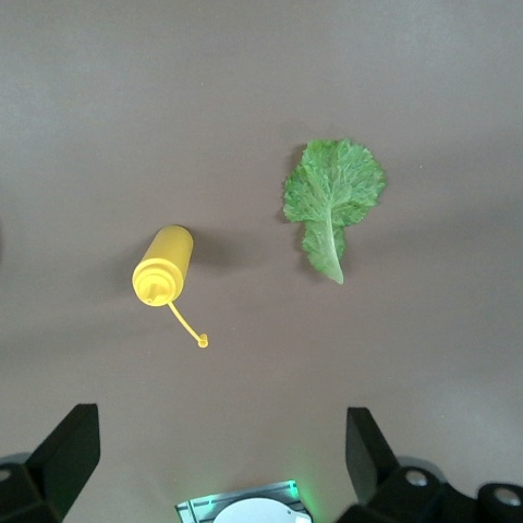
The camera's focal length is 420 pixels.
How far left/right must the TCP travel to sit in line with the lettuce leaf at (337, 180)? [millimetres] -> Laterally, the lettuce leaf at (337, 180) lies away from the gripper tips by 111 millimetres to the right.
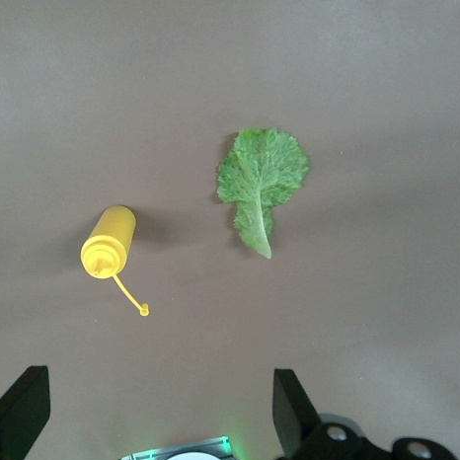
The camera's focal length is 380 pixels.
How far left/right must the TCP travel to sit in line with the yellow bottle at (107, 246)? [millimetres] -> Laterally, the yellow bottle at (107, 246) lies away from the gripper tips by 71 millimetres to the left.
